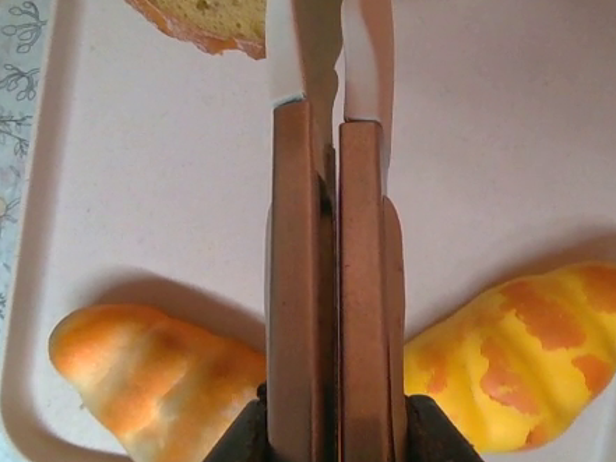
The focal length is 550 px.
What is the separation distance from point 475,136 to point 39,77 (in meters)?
0.187

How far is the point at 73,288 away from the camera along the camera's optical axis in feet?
0.772

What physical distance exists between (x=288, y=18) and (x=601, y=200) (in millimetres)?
188

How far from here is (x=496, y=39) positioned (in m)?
0.227

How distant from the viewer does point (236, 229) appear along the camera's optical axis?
0.764 ft

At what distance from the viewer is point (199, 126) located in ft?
0.759

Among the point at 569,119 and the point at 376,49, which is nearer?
the point at 376,49

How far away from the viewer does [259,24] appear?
0.139 meters

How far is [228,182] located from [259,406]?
0.157 metres

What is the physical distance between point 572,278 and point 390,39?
14.3 centimetres

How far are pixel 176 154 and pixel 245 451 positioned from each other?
0.179 meters

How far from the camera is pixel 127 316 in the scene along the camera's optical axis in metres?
0.215

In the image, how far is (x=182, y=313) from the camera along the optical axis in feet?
0.769

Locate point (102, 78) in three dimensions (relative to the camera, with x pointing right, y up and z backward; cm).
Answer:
(-8.6, 6.4, -23.2)

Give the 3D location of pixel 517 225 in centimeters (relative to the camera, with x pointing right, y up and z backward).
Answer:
(9.0, 0.2, -23.0)

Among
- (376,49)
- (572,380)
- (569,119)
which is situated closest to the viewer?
(376,49)

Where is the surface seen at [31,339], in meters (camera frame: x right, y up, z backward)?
(-0.119, -0.047, -0.236)

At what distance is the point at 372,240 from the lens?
0.085m

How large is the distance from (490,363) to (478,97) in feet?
0.361

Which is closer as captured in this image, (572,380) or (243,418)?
(243,418)

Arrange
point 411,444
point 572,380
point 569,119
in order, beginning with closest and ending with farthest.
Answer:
1. point 411,444
2. point 572,380
3. point 569,119

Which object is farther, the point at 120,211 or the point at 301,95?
the point at 120,211

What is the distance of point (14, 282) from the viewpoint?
22.7 cm
